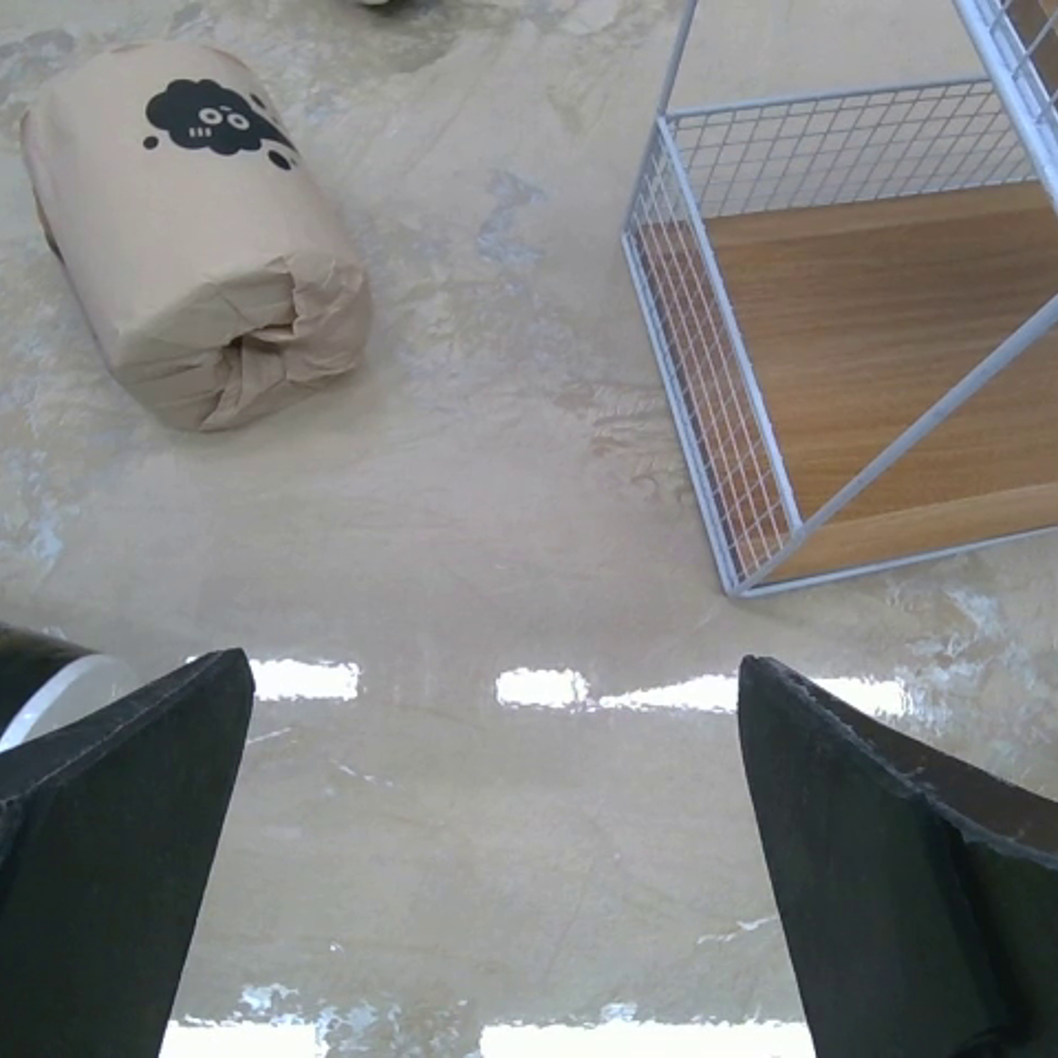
- need width of the beige roll @ (x=219, y=276)
Answer in mm. Answer in JSON.
- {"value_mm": 98}
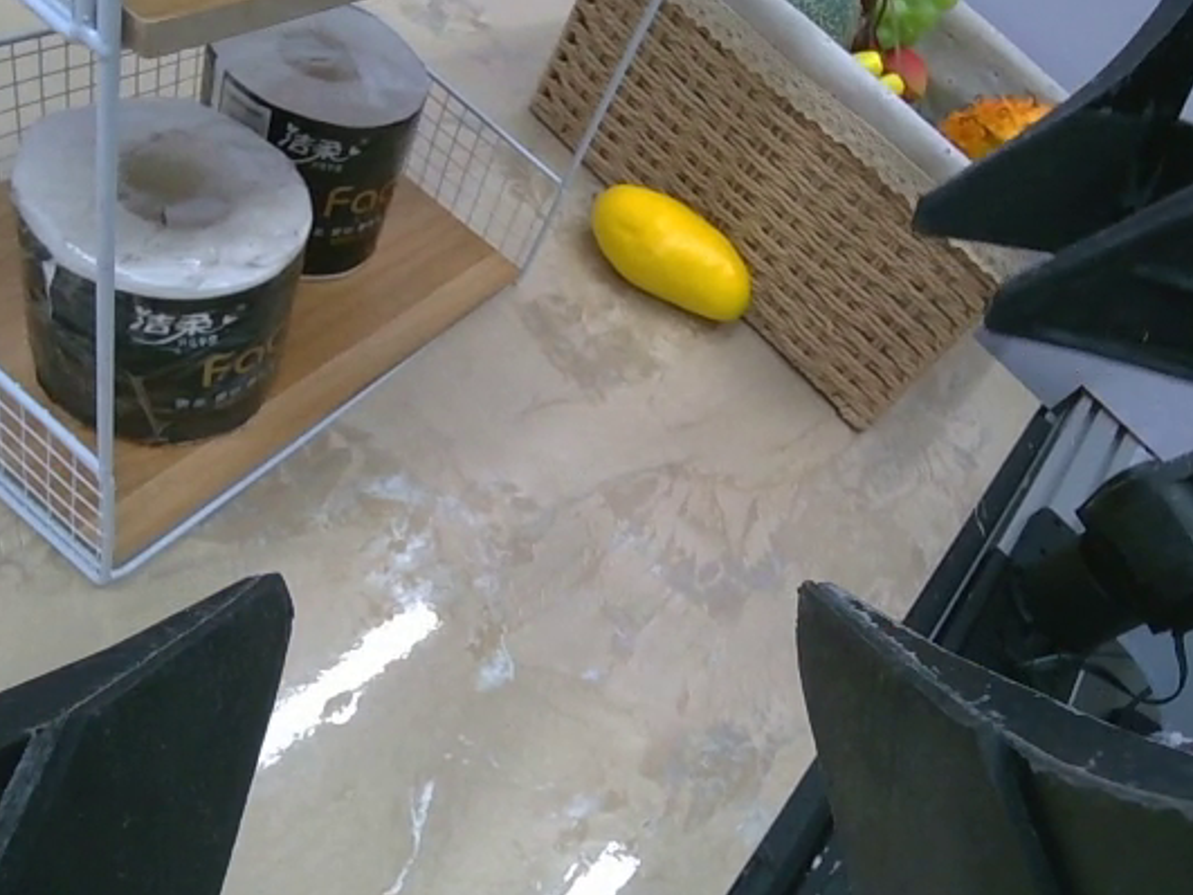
- need width of the yellow mango @ (x=654, y=241)
Answer in mm. Answer in JSON.
- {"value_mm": 58}
